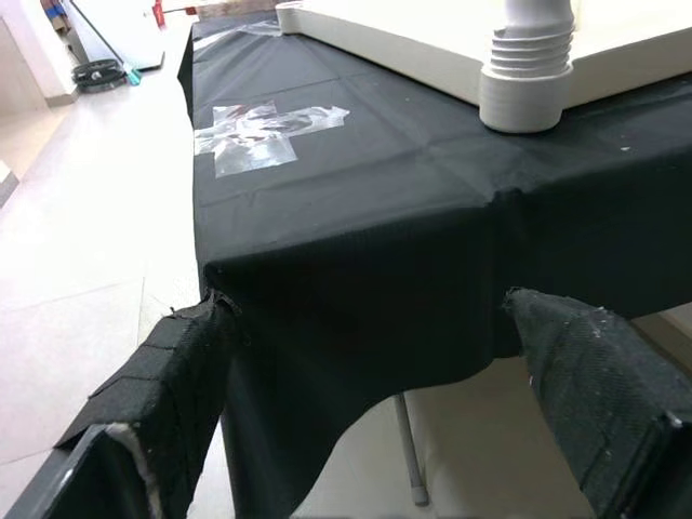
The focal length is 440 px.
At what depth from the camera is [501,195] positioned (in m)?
0.24

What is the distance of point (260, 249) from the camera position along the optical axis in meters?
0.22

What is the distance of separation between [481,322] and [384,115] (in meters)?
0.19

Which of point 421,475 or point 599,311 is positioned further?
point 421,475

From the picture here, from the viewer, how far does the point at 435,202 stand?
240mm

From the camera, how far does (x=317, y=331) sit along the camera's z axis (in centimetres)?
23.4

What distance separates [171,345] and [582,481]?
7.4cm

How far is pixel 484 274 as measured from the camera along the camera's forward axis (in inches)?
9.54

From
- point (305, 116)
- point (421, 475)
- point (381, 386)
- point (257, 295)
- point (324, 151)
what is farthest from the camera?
point (421, 475)

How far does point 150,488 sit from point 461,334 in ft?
0.69

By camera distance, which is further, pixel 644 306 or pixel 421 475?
pixel 421 475

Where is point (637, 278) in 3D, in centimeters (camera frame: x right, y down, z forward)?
(17.4, 1.1, 26.8)

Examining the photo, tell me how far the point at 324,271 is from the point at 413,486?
0.71 meters

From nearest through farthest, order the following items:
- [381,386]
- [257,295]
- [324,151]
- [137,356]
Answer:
[137,356] < [257,295] < [381,386] < [324,151]

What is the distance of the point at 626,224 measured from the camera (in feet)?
0.82

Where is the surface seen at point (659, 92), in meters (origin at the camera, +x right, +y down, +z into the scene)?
(0.225, -0.123, 0.323)

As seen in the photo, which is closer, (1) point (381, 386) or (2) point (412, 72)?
(1) point (381, 386)

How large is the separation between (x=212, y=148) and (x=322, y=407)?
213 millimetres

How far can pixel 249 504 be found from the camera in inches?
8.62

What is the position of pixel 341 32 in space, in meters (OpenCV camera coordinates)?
(-0.013, -0.279, 0.540)

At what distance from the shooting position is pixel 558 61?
0.27m

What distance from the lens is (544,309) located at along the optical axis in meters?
0.09

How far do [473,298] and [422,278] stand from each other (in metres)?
0.03
